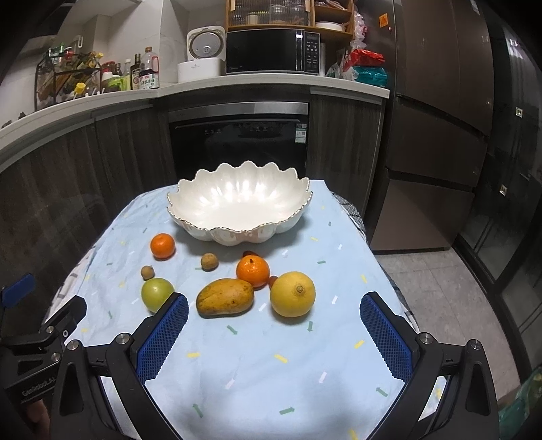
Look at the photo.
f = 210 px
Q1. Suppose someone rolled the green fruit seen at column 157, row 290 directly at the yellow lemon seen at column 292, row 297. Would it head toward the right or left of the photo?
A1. Right

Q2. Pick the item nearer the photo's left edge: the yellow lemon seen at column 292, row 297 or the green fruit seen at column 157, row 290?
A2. The green fruit

